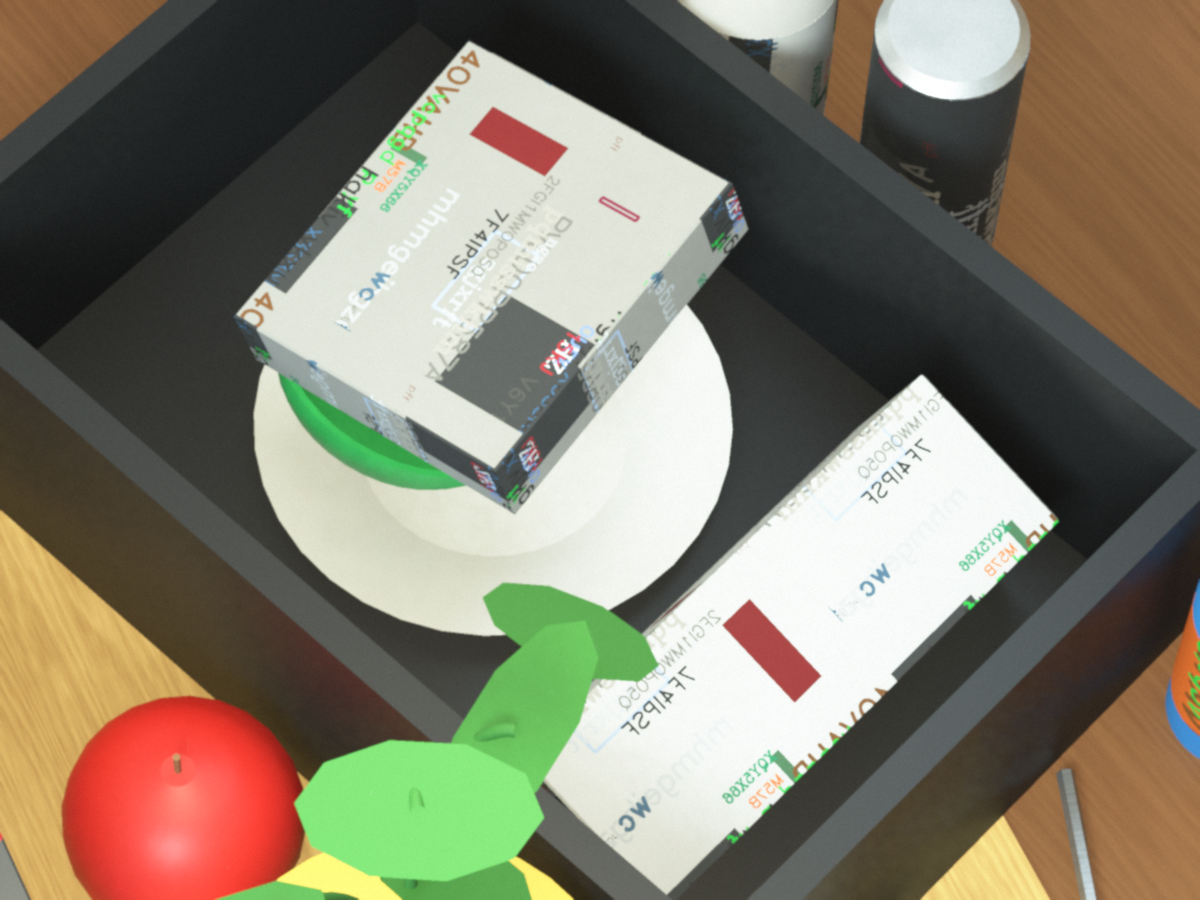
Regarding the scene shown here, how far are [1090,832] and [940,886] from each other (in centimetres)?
5.6

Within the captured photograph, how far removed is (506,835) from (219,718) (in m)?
0.39

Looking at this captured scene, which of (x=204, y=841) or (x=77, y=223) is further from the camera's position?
(x=77, y=223)

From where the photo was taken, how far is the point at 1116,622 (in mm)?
1555

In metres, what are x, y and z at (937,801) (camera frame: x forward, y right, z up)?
(1.521, 0.109, -0.113)

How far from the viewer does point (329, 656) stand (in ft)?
4.93

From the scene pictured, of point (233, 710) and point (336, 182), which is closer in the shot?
point (233, 710)

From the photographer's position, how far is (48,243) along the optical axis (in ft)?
5.37

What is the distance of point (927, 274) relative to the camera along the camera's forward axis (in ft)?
5.24

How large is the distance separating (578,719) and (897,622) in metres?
0.34

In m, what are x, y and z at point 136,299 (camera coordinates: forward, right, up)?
(1.696, -0.166, 0.054)

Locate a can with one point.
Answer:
[948,100]

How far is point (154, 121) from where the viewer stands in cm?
164.1

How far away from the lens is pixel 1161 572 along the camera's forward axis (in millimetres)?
1559

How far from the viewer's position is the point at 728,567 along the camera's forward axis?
1.55 meters

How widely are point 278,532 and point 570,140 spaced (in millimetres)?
177

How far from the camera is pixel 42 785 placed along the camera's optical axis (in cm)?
160.7
